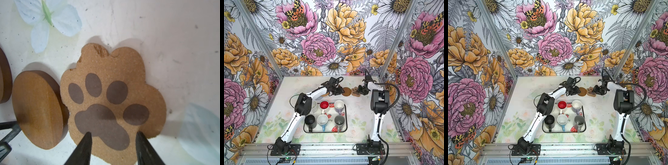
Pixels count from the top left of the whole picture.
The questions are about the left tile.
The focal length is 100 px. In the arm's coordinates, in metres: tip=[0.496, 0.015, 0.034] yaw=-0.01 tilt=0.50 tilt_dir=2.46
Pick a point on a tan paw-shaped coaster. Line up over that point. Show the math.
Tan paw-shaped coaster: pixel (112, 101)
Where the gripper would land: (117, 129)
Error right in the image ≈ -0.004 m
Error up in the image ≈ 0.029 m
Image right, in the arm's axes = (cos(yaw), sin(yaw)) = (cos(-0.01), sin(-0.01)) = (1.000, -0.010)
Image up, in the arm's axes = (-sin(yaw), cos(yaw)) = (0.010, 1.000)
Move = error right × image right + error up × image up = -0.004 × (1.000, -0.010) + 0.029 × (0.010, 1.000) = (-0.004, 0.029) m
Target = tip + move = (0.496, 0.015) + (-0.004, 0.029) = (0.492, 0.044) m
Length of the move = √((-0.004)² + 0.029²) = 0.029 m
Lined up before moving (within 0.02 m)? 0.029 ≥ 0.02, so no
